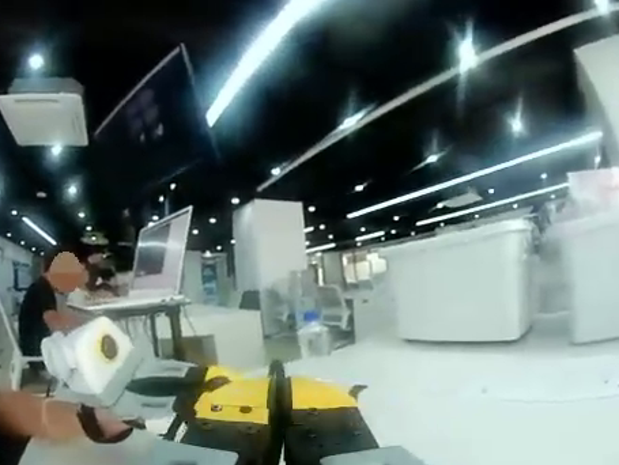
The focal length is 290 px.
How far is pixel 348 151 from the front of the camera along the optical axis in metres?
4.18

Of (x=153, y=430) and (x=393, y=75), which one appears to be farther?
(x=393, y=75)

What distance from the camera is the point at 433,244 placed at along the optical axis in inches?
26.20

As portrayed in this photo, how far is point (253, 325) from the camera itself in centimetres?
208.0

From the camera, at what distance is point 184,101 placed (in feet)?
2.13

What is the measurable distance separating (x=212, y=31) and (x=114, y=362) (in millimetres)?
2465

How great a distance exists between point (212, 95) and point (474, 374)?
2.90m

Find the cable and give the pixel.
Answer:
[275, 380]

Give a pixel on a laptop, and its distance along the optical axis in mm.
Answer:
[161,257], 752 mm

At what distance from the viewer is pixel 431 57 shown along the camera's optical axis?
2272 millimetres

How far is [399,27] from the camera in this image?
1968 millimetres

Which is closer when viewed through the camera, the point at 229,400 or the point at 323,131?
the point at 229,400

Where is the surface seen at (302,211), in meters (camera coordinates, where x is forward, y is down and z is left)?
(5.748, -0.421, 0.133)

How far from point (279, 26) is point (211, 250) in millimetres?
4415

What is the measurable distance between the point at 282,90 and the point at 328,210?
3064 millimetres

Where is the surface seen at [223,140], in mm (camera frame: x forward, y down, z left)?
(3599, -1236, 1130)

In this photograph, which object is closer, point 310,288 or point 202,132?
point 202,132

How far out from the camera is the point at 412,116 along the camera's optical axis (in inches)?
130.14

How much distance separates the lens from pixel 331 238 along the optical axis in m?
5.77
